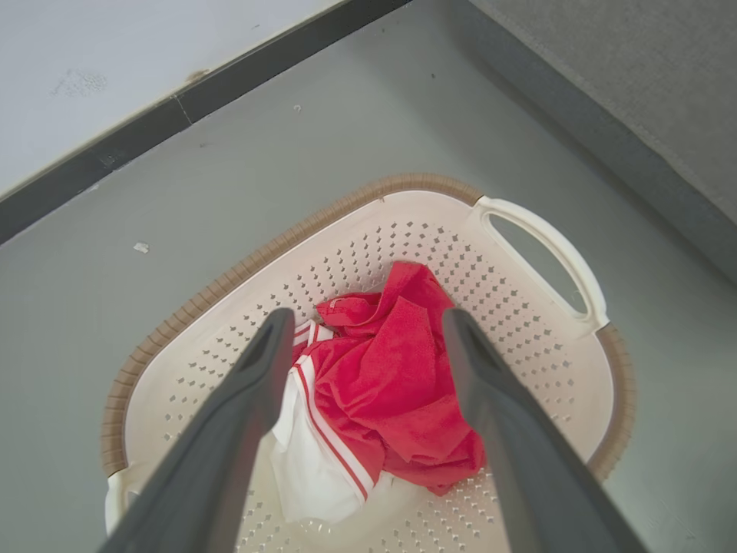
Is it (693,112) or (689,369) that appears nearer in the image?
(693,112)

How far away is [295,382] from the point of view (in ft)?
0.992

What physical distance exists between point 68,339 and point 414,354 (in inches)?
13.99

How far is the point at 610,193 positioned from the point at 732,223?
0.499 feet

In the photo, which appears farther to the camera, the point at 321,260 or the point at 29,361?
the point at 29,361

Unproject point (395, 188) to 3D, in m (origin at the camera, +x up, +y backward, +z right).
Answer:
(0.062, -0.266, 0.020)

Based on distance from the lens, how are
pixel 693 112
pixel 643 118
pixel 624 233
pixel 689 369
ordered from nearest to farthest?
pixel 693 112 < pixel 643 118 < pixel 689 369 < pixel 624 233

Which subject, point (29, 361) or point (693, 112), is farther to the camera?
point (29, 361)

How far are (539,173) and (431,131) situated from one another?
5.62 inches

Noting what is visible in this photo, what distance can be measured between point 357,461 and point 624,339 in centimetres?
30.6

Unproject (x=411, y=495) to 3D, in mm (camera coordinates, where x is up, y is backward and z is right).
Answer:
(-194, -321, 39)

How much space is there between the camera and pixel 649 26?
26.7 cm

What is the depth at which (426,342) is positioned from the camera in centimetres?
32.0

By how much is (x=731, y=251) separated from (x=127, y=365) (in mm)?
497

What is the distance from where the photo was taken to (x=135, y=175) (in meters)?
0.450

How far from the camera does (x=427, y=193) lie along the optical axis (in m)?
0.271

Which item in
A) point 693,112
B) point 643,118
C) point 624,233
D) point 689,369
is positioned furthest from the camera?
point 624,233

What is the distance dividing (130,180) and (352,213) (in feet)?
1.091

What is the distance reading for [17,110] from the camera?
1.116 feet

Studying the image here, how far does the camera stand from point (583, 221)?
431 mm

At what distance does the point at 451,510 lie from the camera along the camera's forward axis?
0.914 feet

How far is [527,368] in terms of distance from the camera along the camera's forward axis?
0.302 metres

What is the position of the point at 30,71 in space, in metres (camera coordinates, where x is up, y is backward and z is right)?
(0.179, -0.324, -0.295)
